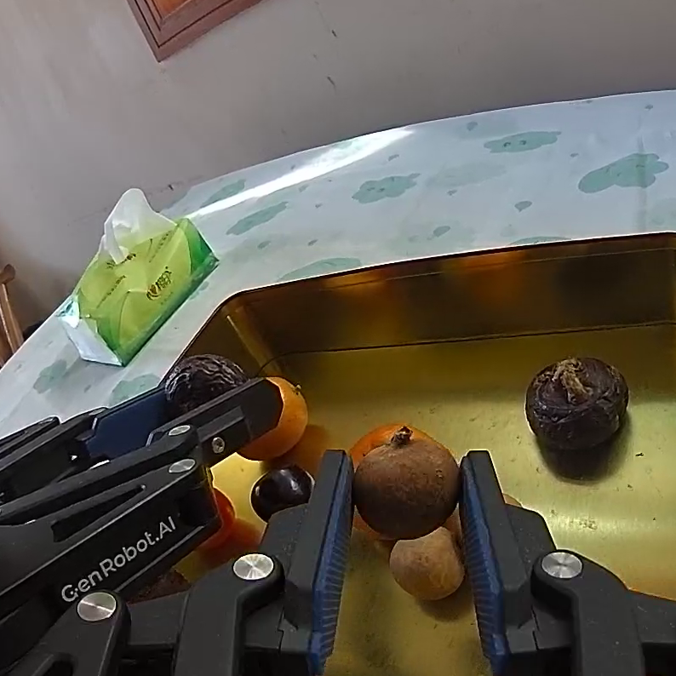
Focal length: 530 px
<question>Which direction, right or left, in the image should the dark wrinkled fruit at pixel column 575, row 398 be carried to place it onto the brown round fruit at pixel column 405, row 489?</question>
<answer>left</answer>
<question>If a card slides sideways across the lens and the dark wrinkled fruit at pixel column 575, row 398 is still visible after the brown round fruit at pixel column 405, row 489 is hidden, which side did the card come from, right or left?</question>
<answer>left</answer>
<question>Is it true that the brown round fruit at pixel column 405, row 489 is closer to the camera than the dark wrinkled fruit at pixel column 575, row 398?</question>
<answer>yes</answer>
